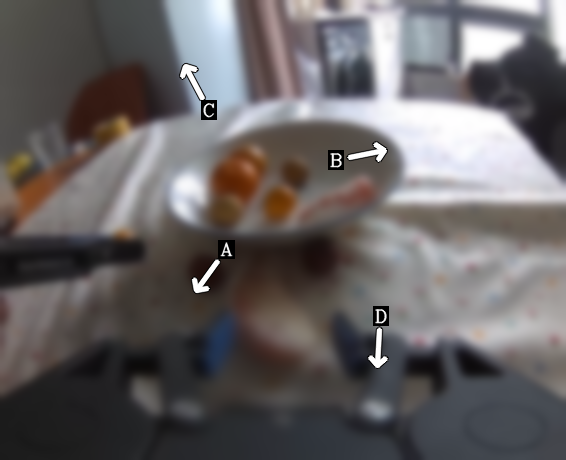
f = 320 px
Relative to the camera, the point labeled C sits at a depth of 99.2 cm.
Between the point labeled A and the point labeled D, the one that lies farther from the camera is the point labeled A.
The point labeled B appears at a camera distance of 27.9 cm.
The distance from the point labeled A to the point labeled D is 17.2 cm.
